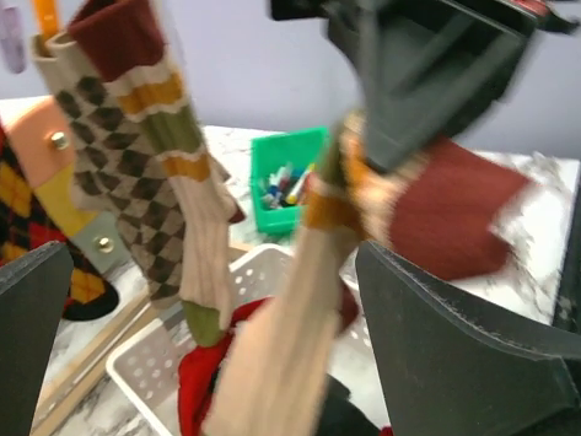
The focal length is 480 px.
Question: If I nudge the gripper to the left, will it move toward the maroon cuff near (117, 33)? Answer yes or no.
Answer: yes

Question: If the robot picked up the maroon cuff, would it need to carry it left or right to reach the purple clip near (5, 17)?
Answer: left

Question: Is 560 millimeters of forward travel enough to carry the fingertips beyond the point where they line up with the purple clip? Answer yes or no.
Answer: yes

